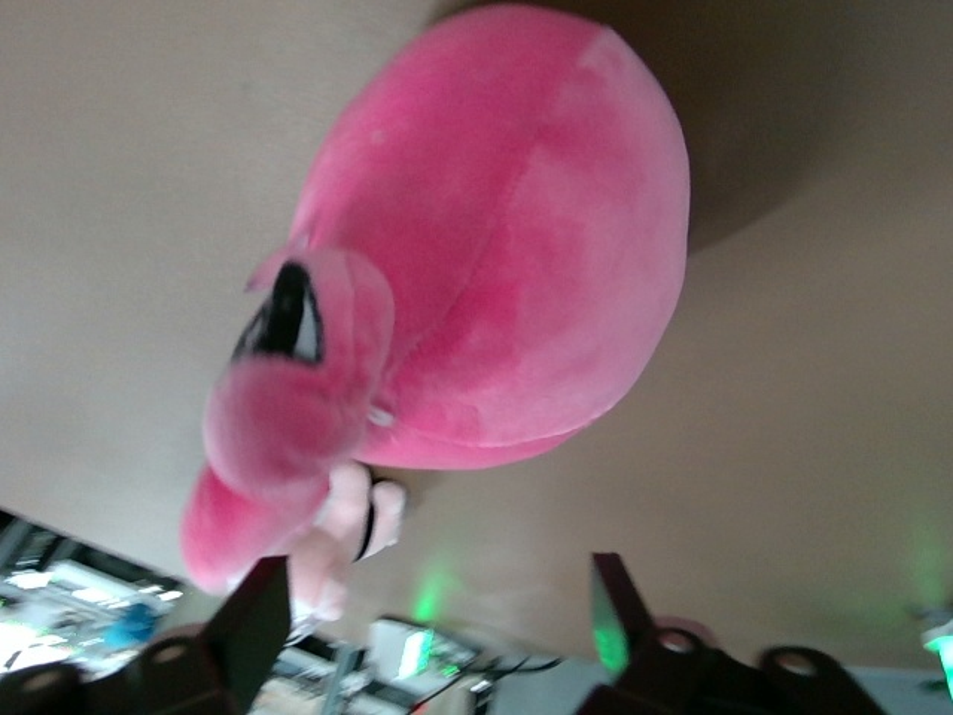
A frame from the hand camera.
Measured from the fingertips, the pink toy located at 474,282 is 8 cm away.
